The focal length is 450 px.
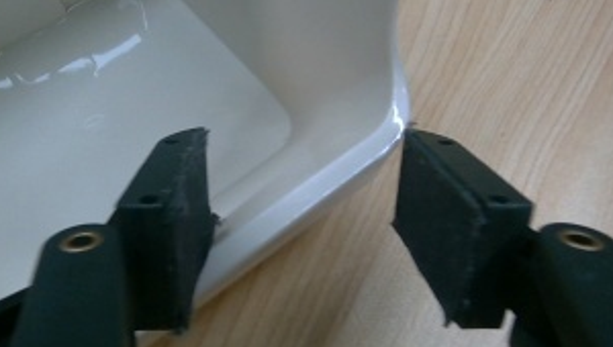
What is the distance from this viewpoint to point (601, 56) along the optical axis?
19.1 centimetres

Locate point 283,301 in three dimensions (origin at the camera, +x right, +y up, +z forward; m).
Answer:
(-0.008, -0.040, 0.138)

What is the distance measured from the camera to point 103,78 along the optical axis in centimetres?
18.2

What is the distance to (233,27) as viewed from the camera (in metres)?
0.178

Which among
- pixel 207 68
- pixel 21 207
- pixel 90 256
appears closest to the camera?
pixel 90 256

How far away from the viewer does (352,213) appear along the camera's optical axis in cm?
15.4

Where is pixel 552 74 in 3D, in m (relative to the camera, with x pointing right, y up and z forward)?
(0.099, 0.040, 0.186)

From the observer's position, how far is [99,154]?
0.554 ft

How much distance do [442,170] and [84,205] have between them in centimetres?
13.2

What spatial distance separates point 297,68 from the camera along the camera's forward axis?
0.161 metres

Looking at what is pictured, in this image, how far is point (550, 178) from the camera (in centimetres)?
16.2

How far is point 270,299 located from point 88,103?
11.2cm

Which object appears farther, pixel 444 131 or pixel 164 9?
pixel 164 9

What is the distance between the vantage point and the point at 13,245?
0.506 feet

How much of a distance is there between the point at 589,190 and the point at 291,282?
108 millimetres

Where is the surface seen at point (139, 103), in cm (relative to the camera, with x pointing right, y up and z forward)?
(-6.9, 2.9, 17.8)

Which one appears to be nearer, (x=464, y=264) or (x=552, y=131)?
(x=464, y=264)

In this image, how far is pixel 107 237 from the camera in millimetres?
70

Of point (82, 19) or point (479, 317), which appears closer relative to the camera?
point (479, 317)

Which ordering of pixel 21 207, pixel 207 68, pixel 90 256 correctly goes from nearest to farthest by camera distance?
pixel 90 256
pixel 21 207
pixel 207 68

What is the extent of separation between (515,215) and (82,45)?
0.185m

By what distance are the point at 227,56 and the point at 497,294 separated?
145mm

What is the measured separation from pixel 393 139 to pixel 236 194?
66 millimetres
